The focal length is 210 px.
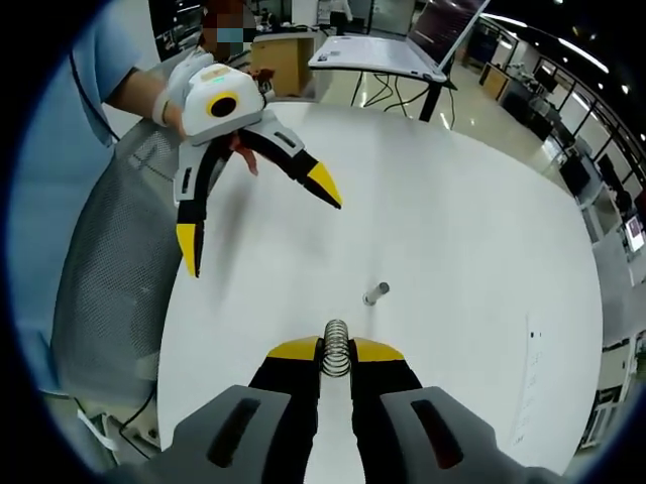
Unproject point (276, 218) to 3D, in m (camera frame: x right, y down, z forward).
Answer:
(-0.077, -0.039, 0.289)

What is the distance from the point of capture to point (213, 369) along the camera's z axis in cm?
19.8

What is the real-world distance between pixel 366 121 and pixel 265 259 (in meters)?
0.361

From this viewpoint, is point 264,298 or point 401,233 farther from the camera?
point 401,233

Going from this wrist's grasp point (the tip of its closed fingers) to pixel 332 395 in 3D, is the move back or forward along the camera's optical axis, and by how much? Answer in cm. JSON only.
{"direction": "forward", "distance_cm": 7.2}

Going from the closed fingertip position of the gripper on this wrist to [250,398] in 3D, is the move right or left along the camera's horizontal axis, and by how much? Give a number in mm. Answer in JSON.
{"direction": "left", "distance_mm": 29}

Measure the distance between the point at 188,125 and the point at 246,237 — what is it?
171 millimetres

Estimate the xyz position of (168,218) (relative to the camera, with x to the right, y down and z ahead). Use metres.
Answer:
(-0.251, -0.043, 0.256)

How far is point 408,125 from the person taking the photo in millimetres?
414

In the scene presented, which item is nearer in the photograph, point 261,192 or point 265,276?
point 265,276

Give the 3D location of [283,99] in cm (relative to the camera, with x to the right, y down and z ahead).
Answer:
(-48.6, -147.4, 173.9)

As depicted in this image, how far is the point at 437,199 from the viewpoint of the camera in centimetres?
32.2

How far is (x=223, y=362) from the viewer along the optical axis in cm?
20.4

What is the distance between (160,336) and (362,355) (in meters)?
0.323

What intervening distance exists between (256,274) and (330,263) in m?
0.094

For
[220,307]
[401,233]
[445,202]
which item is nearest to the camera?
[220,307]

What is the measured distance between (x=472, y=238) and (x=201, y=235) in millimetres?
371

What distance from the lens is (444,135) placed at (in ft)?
1.358

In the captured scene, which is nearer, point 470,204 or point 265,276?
point 265,276

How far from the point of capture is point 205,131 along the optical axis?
0.146 metres

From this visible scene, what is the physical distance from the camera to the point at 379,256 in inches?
10.74

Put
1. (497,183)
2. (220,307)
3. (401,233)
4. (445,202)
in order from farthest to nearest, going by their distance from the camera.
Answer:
1. (497,183)
2. (445,202)
3. (401,233)
4. (220,307)

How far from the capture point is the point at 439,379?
8.07 inches

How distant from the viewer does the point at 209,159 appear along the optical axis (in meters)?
0.175

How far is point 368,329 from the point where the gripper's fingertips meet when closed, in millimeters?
120

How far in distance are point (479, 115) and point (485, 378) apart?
3.413m

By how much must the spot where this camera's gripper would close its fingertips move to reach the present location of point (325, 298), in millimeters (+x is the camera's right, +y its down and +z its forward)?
(-11, 1, 121)
